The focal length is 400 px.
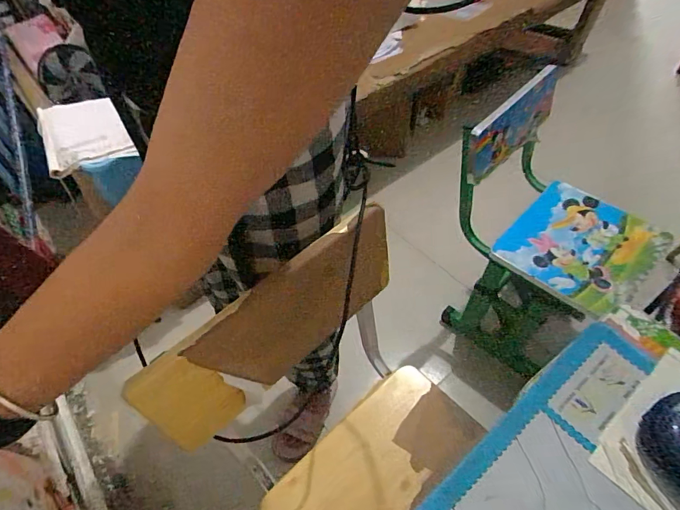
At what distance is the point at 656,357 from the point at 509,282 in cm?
49.5

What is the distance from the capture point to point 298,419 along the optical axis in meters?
0.95

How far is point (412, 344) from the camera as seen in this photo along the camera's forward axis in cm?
122.4

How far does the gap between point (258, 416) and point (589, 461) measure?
749 mm

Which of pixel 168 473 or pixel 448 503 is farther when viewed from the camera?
pixel 168 473

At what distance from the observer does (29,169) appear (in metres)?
1.34

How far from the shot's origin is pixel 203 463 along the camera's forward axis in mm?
963

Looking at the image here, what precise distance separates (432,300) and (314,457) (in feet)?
2.29

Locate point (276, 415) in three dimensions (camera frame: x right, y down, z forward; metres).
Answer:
(-0.157, 0.397, 0.972)

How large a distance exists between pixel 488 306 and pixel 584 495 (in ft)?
2.16

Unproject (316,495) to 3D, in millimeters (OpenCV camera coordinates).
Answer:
(-35, 351, 571)

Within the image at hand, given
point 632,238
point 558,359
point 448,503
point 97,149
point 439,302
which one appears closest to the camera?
point 448,503

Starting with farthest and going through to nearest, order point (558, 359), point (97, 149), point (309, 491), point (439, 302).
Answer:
1. point (439, 302)
2. point (97, 149)
3. point (309, 491)
4. point (558, 359)

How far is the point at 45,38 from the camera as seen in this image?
1399 millimetres

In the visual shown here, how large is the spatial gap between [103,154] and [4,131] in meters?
0.82

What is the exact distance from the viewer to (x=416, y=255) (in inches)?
50.08

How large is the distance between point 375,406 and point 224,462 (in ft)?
1.79

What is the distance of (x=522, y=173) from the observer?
1043 mm

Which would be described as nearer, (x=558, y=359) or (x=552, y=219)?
(x=558, y=359)

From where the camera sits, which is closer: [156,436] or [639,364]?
[639,364]

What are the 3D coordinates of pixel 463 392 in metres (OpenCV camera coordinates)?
(0.321, 0.362, 1.055)

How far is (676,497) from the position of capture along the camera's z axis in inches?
15.71

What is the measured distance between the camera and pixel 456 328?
112.5 centimetres
